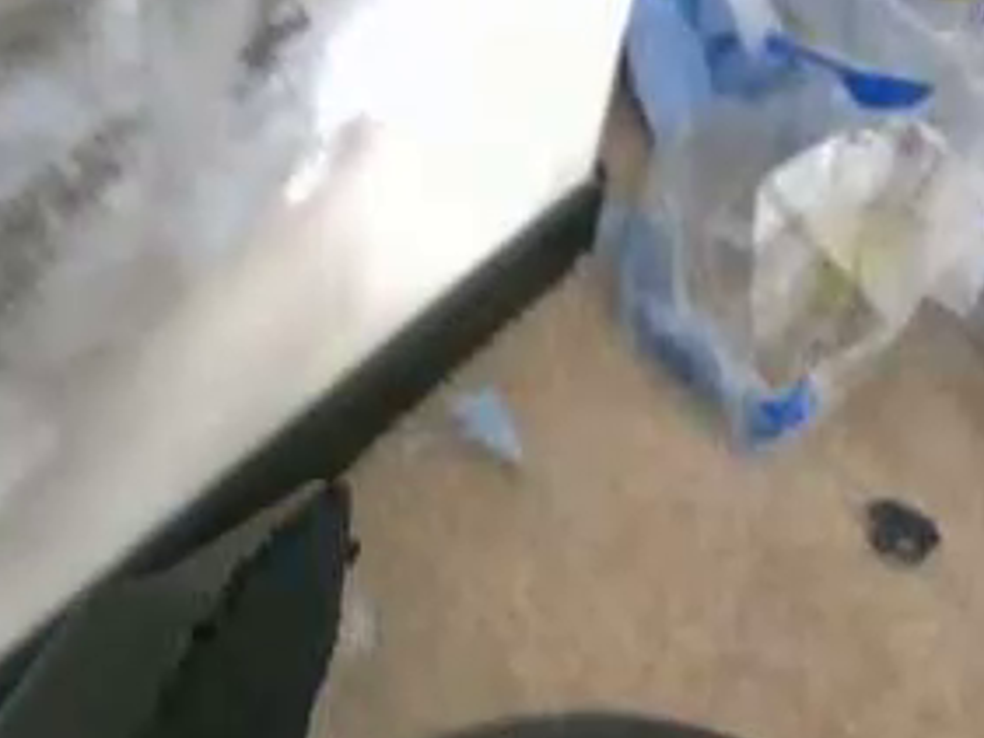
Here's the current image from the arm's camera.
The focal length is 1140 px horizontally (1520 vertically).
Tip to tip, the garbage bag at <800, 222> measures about 26.7 cm.
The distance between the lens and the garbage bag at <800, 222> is 79.0 cm.
